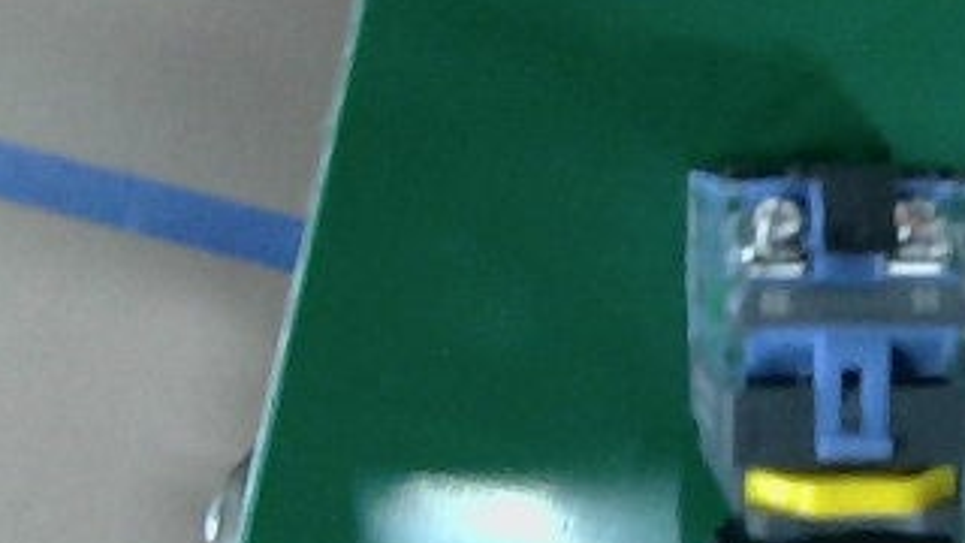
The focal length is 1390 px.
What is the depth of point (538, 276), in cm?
18.4
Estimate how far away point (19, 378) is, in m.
0.25
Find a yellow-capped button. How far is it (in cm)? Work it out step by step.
Pixel: (845, 493)
Endpoints: (746, 495), (957, 492)
Size in the image = √((957 − 746)² + (495 − 492)²) = 211 px
Real size ≈ 2.7 cm
Distance from the camera = focal length × real size ÷ size in the image = 1390 × 2.7 ÷ 211 = 17.8 cm
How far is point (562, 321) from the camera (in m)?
0.18
